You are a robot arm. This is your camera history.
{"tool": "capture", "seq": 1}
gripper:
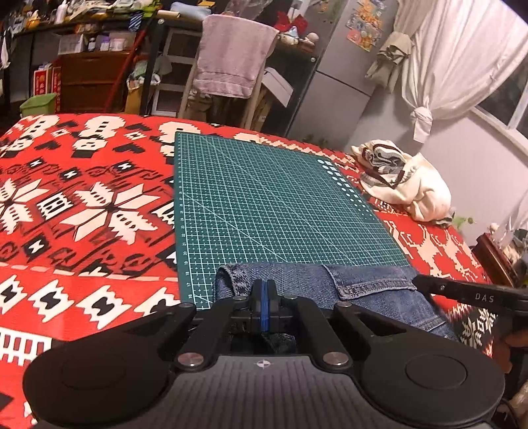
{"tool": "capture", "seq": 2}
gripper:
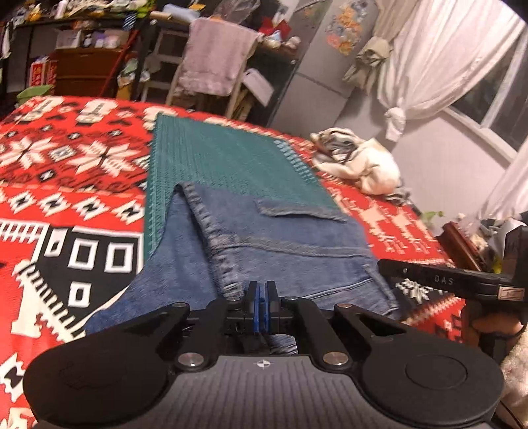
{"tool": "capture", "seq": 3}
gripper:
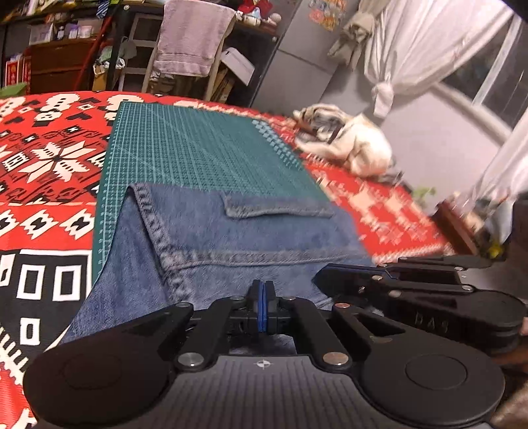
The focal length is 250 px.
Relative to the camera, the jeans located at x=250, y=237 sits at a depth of 191 mm.
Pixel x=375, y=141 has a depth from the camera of 435 mm.
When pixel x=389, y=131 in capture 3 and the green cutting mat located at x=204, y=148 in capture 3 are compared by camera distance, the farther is pixel x=389, y=131 in capture 3.
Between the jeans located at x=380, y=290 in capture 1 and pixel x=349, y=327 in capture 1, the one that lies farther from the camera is the jeans located at x=380, y=290 in capture 1.
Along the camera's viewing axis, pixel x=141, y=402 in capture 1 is 40 mm out.
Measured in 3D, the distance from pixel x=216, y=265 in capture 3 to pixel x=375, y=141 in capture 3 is 424 mm.
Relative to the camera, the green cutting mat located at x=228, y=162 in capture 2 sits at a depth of 366 mm.
